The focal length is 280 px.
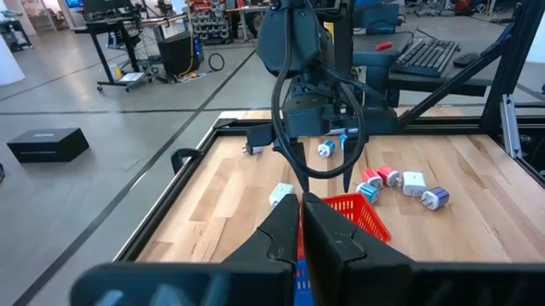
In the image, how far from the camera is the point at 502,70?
2.002ft

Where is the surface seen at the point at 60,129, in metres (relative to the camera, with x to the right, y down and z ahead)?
(-2.153, -0.265, 2.744)

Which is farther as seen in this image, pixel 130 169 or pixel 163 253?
pixel 130 169

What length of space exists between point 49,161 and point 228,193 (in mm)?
2914

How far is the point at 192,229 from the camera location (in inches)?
19.93

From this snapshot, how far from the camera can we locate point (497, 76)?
627 mm

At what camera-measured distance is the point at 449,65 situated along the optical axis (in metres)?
0.946

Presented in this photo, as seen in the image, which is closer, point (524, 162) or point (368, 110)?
point (368, 110)

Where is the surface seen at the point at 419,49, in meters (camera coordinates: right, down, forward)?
(0.559, -0.411, 1.057)

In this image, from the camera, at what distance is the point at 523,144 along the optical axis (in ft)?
2.216

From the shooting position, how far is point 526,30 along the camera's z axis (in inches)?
21.94

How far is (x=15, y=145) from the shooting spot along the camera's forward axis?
2606 mm

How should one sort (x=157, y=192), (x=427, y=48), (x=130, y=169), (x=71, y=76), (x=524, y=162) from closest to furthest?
(x=524, y=162) < (x=427, y=48) < (x=157, y=192) < (x=130, y=169) < (x=71, y=76)

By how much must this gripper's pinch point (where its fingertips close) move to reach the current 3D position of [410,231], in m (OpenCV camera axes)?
(0.216, 0.107, 0.347)

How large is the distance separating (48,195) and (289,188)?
8.114 ft

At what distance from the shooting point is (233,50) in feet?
18.684

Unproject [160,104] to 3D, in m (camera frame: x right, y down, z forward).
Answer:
(-1.509, -0.685, 3.625)

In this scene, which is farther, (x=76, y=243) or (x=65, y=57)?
(x=65, y=57)

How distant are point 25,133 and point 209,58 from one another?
3046 mm

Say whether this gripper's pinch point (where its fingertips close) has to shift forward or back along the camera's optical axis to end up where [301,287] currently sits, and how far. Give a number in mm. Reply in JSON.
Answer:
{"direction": "forward", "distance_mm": 277}

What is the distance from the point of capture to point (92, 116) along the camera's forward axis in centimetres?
349.1

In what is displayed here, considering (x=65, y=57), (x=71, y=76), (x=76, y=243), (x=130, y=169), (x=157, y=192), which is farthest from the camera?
(x=65, y=57)

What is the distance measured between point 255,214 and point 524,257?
42.1cm

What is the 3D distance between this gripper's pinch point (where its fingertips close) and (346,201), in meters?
0.379

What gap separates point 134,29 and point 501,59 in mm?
4706

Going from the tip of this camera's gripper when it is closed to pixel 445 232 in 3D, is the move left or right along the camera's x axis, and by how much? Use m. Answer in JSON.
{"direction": "right", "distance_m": 0.270}

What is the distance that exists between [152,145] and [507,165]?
2.720m
